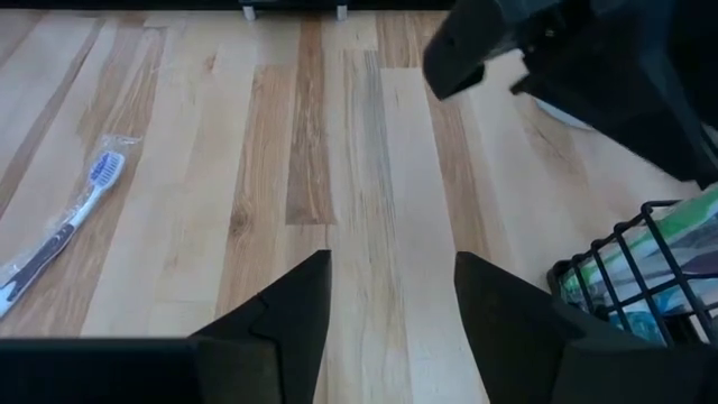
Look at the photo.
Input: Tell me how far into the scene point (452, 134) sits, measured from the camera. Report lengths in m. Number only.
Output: 0.341
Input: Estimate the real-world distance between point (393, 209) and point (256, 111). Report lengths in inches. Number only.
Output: 6.5
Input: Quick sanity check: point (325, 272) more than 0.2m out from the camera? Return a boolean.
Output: False
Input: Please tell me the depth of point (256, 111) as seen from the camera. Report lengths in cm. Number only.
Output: 34.8
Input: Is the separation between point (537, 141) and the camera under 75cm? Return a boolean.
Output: True
